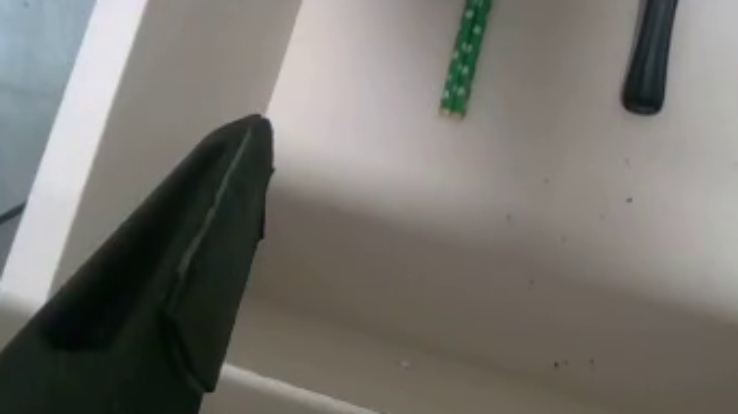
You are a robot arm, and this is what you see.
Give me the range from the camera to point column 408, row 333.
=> ~37.4 cm.
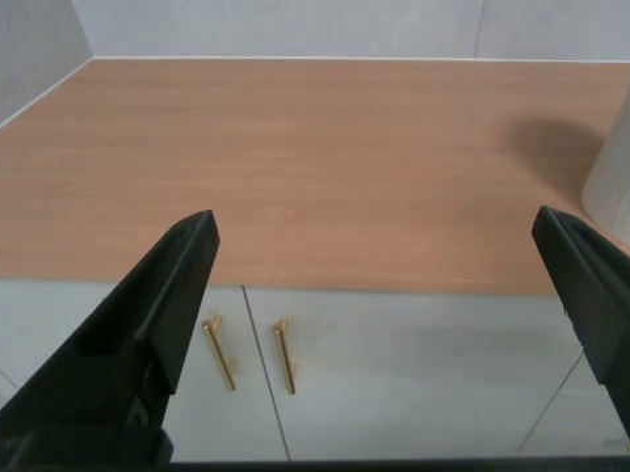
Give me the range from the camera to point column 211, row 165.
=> ~59.0 cm.
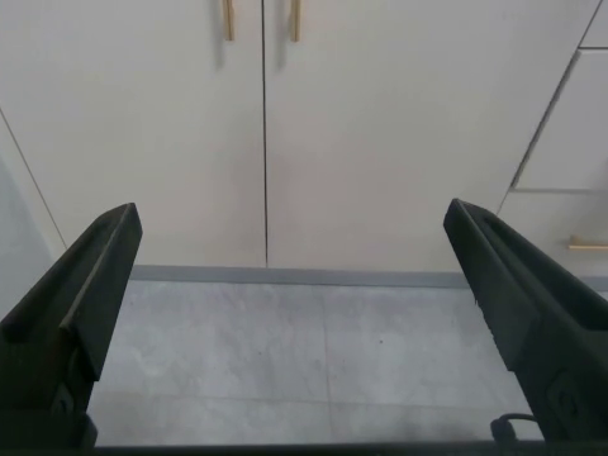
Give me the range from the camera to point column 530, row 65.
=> ~59.6 cm.
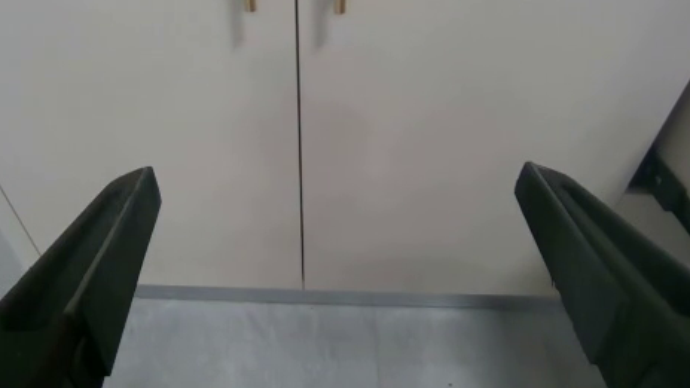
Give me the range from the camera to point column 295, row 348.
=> ~82.9 cm.
